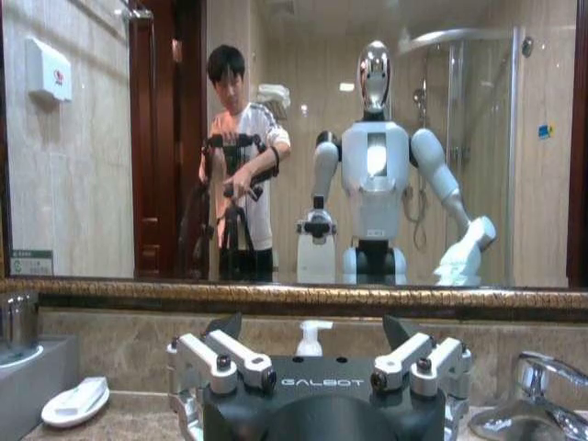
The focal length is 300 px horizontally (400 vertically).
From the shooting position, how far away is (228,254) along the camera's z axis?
1.572 metres

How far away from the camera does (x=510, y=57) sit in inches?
78.80

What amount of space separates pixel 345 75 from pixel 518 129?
4.097 feet

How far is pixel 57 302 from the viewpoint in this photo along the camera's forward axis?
1.920ft

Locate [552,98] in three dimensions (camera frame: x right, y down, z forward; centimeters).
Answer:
(151.0, -55.3, 173.0)

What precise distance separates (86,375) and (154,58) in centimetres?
159.8

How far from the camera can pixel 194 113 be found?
71.47 inches

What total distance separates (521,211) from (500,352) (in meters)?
1.834

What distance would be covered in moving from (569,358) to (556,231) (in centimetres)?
156.4

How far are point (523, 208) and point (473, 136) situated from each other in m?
0.500

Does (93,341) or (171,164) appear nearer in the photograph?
(93,341)

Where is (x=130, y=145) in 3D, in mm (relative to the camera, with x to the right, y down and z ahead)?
(-645, -231, 1160)

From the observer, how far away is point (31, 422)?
50.1 cm

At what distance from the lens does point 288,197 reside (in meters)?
2.248

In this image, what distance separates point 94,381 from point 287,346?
36.9cm

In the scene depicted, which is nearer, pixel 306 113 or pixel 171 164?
pixel 171 164

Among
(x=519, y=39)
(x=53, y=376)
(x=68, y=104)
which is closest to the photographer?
(x=53, y=376)

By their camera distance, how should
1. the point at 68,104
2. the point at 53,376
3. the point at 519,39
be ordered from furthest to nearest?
the point at 519,39, the point at 68,104, the point at 53,376

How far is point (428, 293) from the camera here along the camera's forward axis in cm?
55.5

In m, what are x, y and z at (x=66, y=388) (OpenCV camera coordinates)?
(-0.435, 0.234, 0.566)

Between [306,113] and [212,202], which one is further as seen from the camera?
[306,113]

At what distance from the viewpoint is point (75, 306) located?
0.585 metres

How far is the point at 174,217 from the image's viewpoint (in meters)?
1.807
